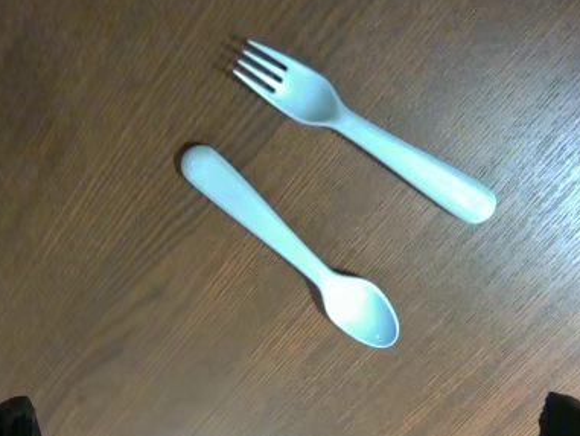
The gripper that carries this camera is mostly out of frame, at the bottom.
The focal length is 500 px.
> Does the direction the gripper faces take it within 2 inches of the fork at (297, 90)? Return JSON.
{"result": true}
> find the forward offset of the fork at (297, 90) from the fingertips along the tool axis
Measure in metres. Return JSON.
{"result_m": 0.189}
